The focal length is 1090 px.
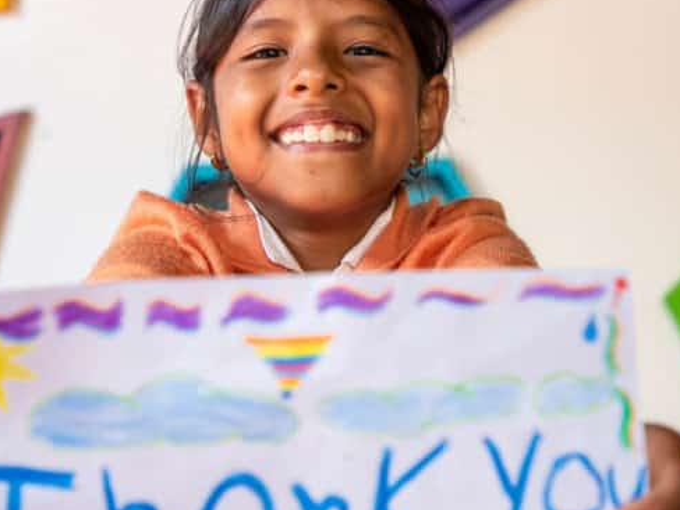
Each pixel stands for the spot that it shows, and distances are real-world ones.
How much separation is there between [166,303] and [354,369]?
0.09m

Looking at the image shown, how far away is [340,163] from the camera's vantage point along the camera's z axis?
2.18 ft

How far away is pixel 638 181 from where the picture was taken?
125 centimetres

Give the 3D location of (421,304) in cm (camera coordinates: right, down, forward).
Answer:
(4, 2, 48)

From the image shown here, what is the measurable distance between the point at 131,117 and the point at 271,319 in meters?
0.76

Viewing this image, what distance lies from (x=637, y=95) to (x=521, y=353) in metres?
0.83

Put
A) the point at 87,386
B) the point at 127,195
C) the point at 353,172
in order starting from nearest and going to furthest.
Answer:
the point at 87,386 < the point at 353,172 < the point at 127,195

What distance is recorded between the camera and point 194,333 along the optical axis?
0.47 m

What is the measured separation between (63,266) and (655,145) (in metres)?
0.68

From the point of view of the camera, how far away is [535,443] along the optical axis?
0.48 metres

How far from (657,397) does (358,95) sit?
731 mm

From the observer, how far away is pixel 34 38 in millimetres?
1177

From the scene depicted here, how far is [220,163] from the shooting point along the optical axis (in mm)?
789

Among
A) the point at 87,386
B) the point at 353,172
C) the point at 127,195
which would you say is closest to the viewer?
the point at 87,386

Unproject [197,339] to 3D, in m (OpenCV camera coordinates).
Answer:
(-0.06, 0.04, 0.47)

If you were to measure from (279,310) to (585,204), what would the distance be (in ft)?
2.73

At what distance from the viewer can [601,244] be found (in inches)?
49.1

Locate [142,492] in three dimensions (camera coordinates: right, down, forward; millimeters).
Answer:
(-84, 101, 470)

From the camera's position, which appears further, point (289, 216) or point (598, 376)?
point (289, 216)

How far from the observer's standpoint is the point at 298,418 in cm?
48

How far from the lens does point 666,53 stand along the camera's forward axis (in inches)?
48.8

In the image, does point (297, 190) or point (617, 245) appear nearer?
point (297, 190)

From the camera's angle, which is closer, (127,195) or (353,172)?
(353,172)
